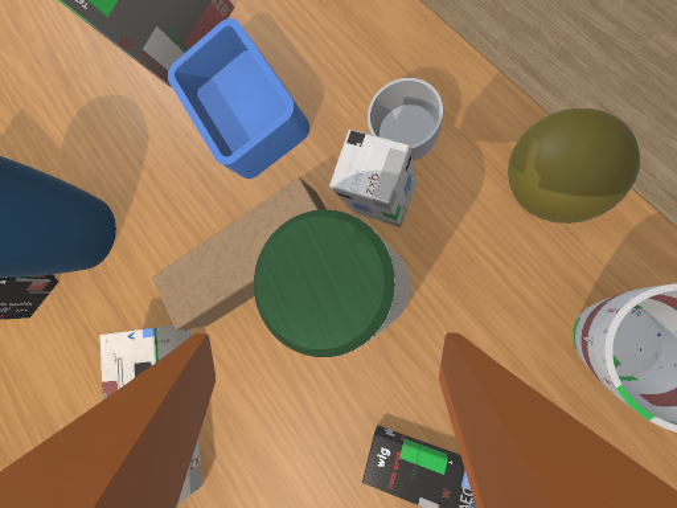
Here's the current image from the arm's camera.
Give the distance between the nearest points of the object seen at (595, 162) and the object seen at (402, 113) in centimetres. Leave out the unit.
5
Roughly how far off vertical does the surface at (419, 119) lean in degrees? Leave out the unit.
90
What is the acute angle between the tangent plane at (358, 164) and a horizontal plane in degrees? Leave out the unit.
0
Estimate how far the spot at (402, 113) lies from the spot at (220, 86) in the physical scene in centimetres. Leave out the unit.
16
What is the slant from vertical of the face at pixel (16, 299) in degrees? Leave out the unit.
0
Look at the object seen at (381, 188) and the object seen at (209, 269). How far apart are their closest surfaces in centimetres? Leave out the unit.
2
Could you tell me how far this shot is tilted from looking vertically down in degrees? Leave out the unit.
15
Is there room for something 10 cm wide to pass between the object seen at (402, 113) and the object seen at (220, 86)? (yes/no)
no
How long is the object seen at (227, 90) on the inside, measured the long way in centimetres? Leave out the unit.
9
